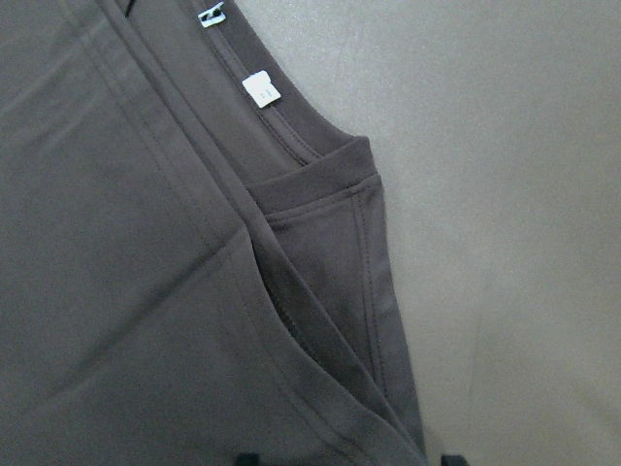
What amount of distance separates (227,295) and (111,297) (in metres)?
0.06

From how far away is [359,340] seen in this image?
7.45 inches

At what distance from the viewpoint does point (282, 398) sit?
189 mm

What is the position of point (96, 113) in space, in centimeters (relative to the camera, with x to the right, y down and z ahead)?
(-11.5, -6.3, 23.9)

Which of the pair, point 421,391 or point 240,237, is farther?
point 240,237

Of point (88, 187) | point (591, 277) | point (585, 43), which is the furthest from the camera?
point (88, 187)

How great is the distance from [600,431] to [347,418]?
9.4cm

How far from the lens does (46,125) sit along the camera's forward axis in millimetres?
243

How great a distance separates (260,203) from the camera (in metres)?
0.21

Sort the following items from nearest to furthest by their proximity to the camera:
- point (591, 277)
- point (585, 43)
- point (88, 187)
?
1. point (591, 277)
2. point (585, 43)
3. point (88, 187)

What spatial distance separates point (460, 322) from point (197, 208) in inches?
5.10

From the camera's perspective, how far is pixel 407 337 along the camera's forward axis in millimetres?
187

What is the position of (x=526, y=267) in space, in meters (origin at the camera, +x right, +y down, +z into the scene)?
(0.088, 0.015, 0.184)

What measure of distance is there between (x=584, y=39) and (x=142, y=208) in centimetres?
22.0

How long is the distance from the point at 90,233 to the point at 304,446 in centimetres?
14.4

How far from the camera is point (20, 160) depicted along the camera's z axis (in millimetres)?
241

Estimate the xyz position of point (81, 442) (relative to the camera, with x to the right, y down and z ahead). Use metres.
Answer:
(-0.103, 0.095, 0.201)

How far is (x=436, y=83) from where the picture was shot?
8.23 inches

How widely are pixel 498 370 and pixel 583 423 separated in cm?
3.5

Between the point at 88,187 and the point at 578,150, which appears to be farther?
the point at 88,187

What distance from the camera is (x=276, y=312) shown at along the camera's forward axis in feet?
0.65

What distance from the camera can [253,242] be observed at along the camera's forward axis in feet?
0.68

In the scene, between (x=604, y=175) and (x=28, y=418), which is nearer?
(x=604, y=175)
